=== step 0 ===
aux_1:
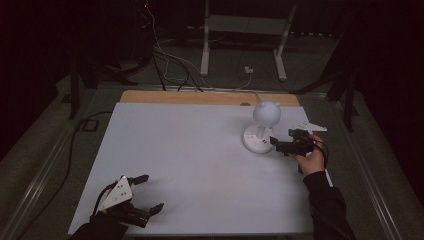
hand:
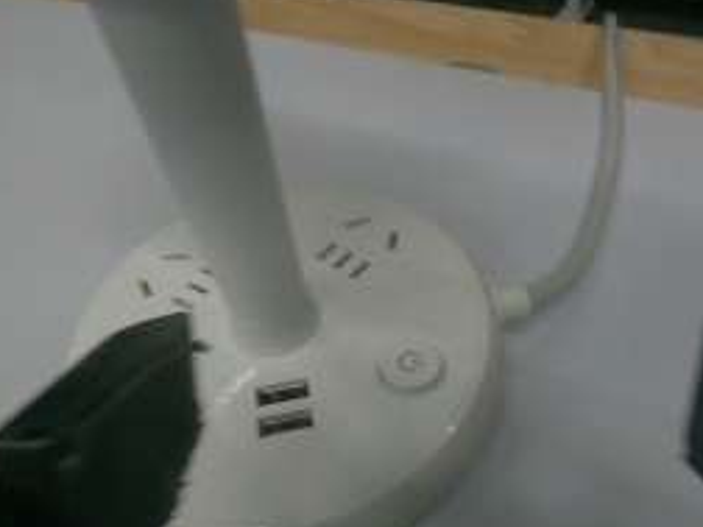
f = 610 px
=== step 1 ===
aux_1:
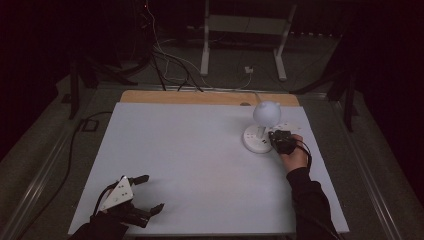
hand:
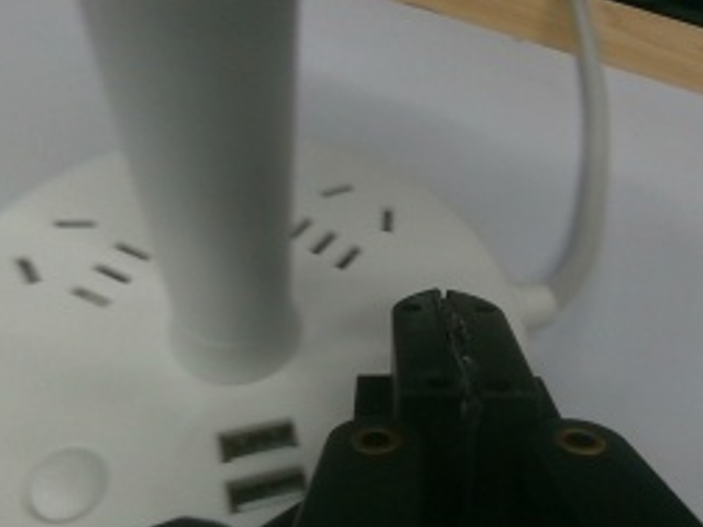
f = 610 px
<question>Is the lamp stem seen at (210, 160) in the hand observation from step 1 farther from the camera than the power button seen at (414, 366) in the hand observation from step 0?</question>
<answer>No.</answer>
